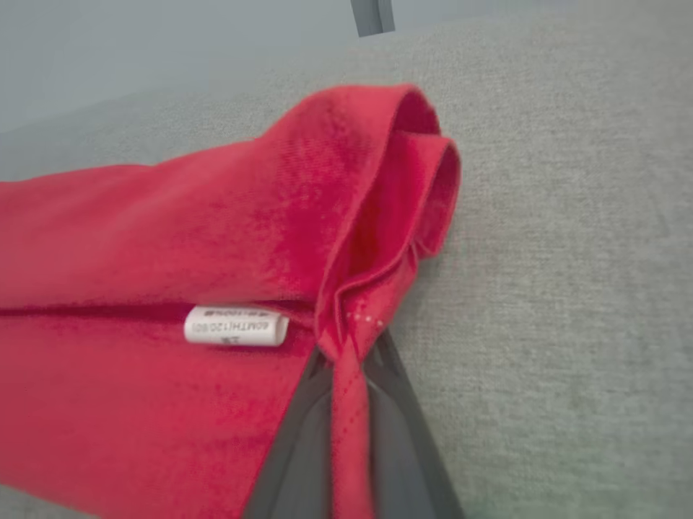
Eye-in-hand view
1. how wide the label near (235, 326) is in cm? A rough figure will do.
Approx. 1 cm.
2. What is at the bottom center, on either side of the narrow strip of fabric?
It is a pair of dark gripper fingers.
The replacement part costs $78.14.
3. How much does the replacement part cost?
The replacement part costs $78.14.
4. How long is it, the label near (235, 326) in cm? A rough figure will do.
Approx. 3 cm.
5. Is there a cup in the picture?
No, there is no cup in view.
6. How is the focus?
Somewhat soft, blurrier near the bottom.
